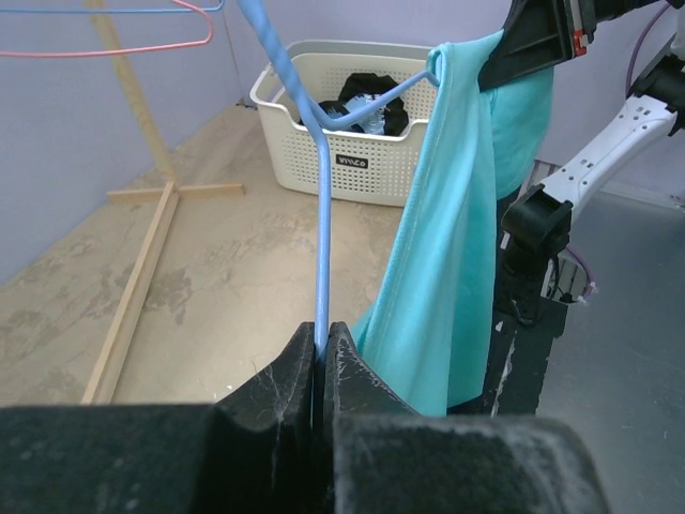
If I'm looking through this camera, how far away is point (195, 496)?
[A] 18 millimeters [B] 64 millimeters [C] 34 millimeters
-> C
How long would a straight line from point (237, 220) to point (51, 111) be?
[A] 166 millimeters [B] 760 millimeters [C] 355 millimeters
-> C
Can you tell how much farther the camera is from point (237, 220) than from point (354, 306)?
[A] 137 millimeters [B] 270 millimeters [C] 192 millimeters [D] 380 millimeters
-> A
